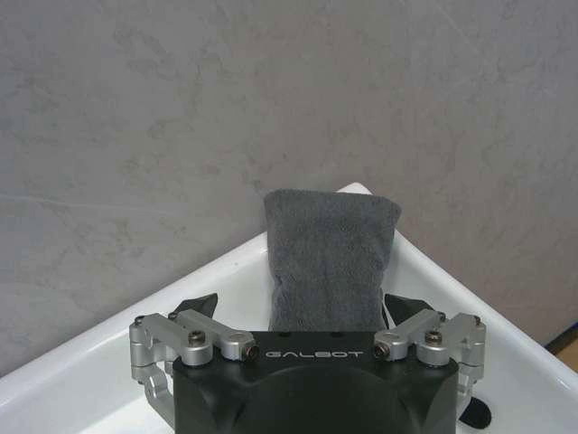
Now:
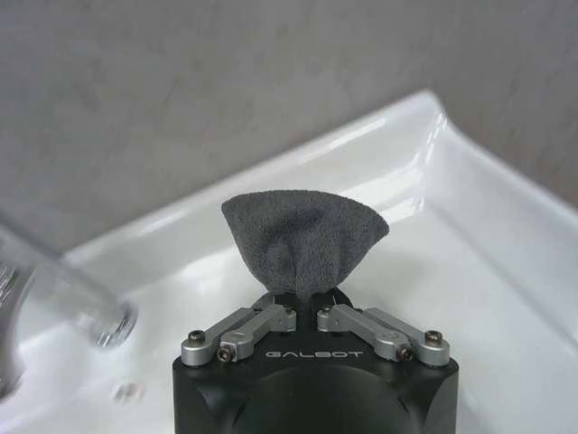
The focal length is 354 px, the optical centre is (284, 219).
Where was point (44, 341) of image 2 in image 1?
out of view
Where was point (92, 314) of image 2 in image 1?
out of view
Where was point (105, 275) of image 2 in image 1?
out of view
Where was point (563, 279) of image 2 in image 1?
out of view
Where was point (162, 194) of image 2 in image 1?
out of view
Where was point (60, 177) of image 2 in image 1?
out of view
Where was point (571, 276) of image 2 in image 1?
out of view
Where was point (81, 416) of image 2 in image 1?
out of view
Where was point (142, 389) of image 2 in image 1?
out of view
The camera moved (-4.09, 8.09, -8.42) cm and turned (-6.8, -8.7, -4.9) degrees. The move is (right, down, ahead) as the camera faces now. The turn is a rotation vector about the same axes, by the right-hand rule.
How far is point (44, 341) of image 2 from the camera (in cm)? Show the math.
In image 1: out of view, so can't triangulate
Depth ≈ 37.3 cm
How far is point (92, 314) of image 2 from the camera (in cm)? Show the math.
In image 1: out of view, so can't triangulate
Depth ≈ 33.1 cm
